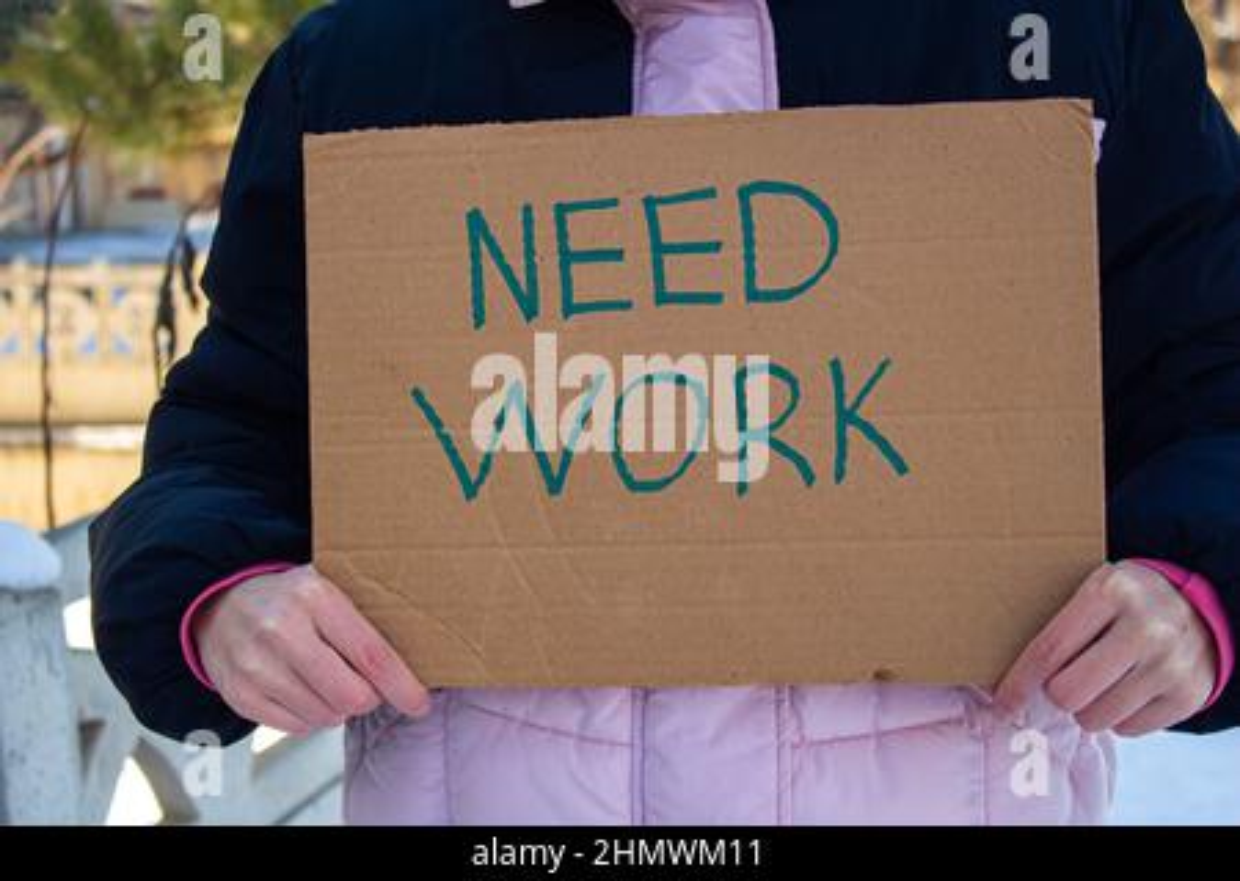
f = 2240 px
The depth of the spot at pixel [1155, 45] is 124.6 cm.
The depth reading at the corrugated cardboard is 120.8 cm.
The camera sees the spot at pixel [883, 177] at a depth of 118.8 cm.
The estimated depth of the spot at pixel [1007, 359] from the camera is 118.6 cm.
